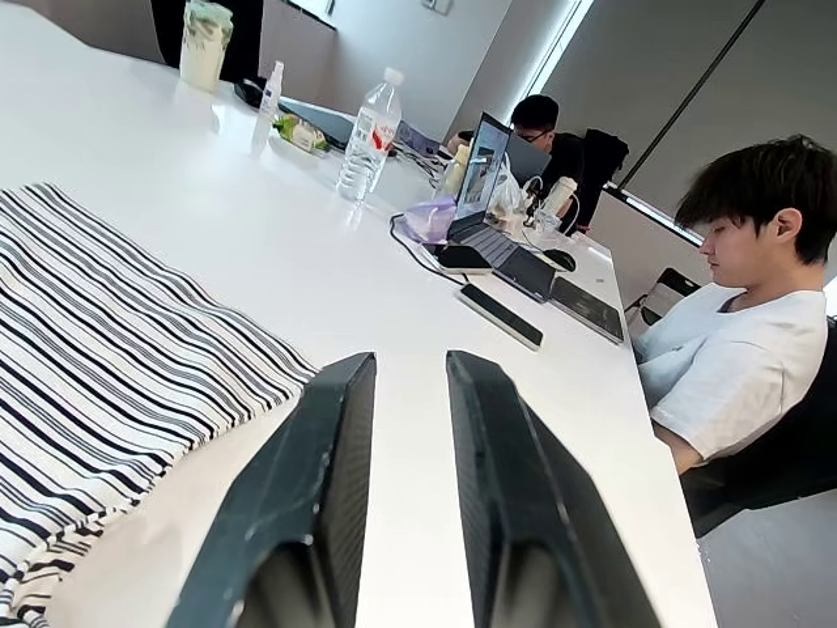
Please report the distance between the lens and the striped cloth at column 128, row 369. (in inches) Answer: 10.1 in, roughly.
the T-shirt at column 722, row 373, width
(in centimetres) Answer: My estimate is 32.1 cm.
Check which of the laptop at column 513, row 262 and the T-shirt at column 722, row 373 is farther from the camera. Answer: The laptop is more distant.
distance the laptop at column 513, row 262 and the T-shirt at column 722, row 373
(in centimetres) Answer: roughly 40.6 cm
